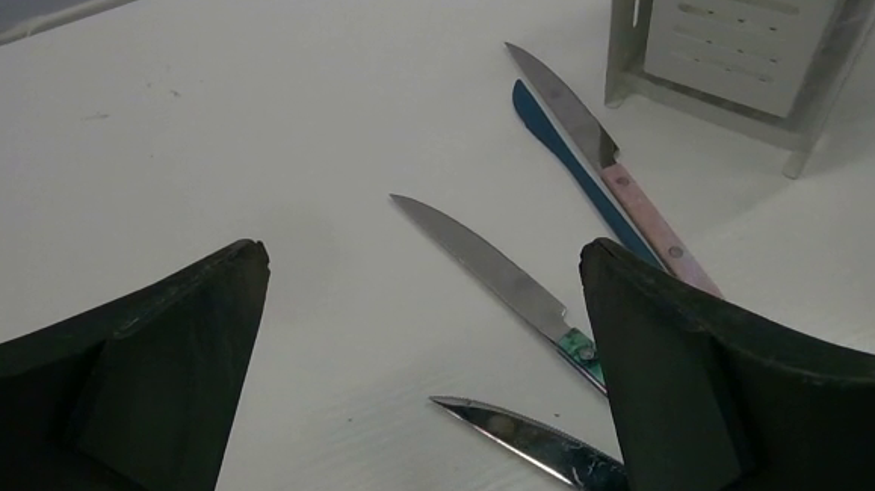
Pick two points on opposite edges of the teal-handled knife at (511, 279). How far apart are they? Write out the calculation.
Actual size ≈ 1.8 cm
Edges: (496, 297), (521, 269)
Apparent size = √((521 − 496)² + (297 − 269)²) = 38 px
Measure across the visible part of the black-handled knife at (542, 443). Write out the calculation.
Actual size ≈ 1.6 cm
Edges: (531, 463), (552, 427)
Apparent size = √((552 − 531)² + (463 − 427)²) = 42 px
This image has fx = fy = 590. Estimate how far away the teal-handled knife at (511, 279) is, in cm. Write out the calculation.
Depth = focal length × actual size ÷ apparent size = 590 × 1.8 ÷ 38 = 27.9 cm
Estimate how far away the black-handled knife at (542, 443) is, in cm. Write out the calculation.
Depth = focal length × actual size ÷ apparent size = 590 × 1.6 ÷ 42 = 22.5 cm
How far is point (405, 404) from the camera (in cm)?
25.5
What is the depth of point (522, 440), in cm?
23.7
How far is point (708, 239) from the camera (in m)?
0.281
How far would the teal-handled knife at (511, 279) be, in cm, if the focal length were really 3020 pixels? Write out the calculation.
Depth = focal length × actual size ÷ apparent size = 3020 × 1.8 ÷ 38 = 143.1 cm
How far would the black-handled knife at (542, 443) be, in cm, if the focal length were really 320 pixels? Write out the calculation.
Depth = focal length × actual size ÷ apparent size = 320 × 1.6 ÷ 42 = 12.2 cm
